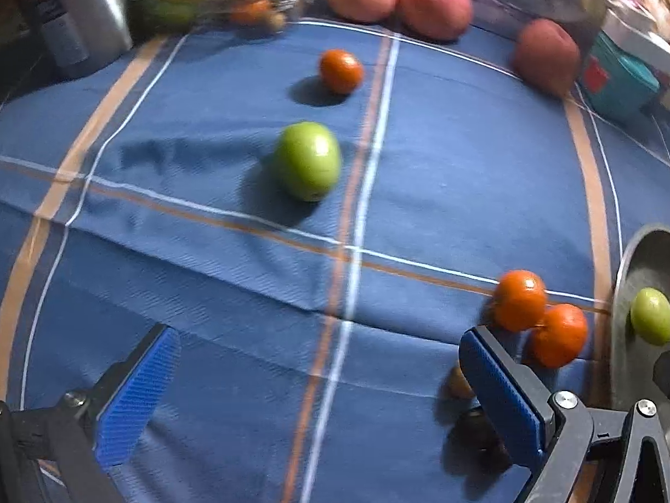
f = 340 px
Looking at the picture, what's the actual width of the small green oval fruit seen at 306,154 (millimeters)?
39mm
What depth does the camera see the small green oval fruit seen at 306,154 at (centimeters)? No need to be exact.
19cm
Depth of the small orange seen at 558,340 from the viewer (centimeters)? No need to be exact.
15cm
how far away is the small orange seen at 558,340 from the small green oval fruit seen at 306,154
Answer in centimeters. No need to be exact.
18cm
